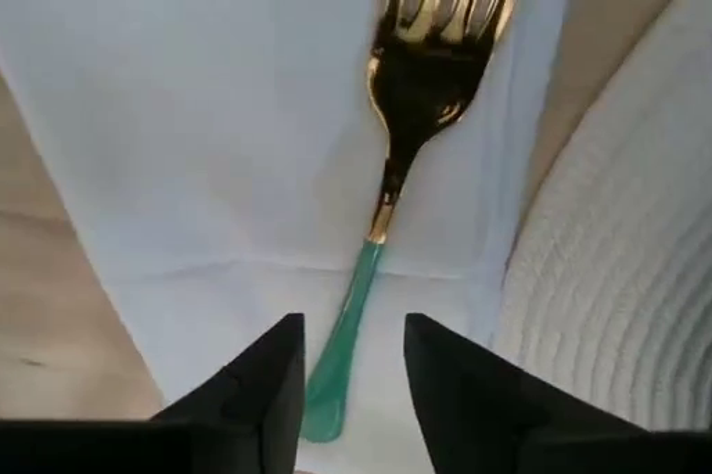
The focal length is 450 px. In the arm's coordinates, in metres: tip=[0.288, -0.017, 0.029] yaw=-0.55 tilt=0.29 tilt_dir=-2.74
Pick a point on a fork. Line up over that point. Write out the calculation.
Fork: at (387, 208)
Spot straight below the gripper: (353, 254)
Gap right in the picture ~ 0.008 m
Gap up in the picture ~ 0.017 m
Picture right, in the arm's axes = (cos(yaw), sin(yaw)) = (cos(-0.55), sin(-0.55)) = (0.853, -0.523)
Picture up, in the arm's axes = (-sin(yaw), cos(yaw)) = (0.523, 0.853)
Move = gap right * picture right + gap up * picture up = 0.008 * (0.853, -0.523) + 0.017 * (0.523, 0.853) = (0.016, 0.010) m
Goal = tip + move = (0.288, -0.017) + (0.016, 0.010) = (0.304, -0.007) m
Distance to move = sqrt(0.016**2 + 0.010**2) = 0.019 m
Already lined up (within 0.02 m)? 0.019 < 0.02, so yes
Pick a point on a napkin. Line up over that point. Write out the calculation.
Napkin: at (200, 165)
Spot straight below the gripper: (353, 254)
Gap right in the picture ~ -0.048 m
Gap up in the picture ~ 0.023 m
Picture right, in the arm's axes = (cos(yaw), sin(yaw)) = (cos(-0.55), sin(-0.55)) = (0.853, -0.523)
Picture up, in the arm's axes = (-sin(yaw), cos(yaw)) = (0.523, 0.853)
Move = gap right * picture right + gap up * picture up = -0.048 * (0.853, -0.523) + 0.023 * (0.523, 0.853) = (-0.029, 0.045) m
Goal = tip + move = (0.288, -0.017) + (-0.029, 0.045) = (0.259, 0.028) m
Distance to move = sqrt((-0.029)**2 + 0.045**2) = 0.054 m
Already lined up (within 0.02 m)? 0.054 >= 0.02, so no
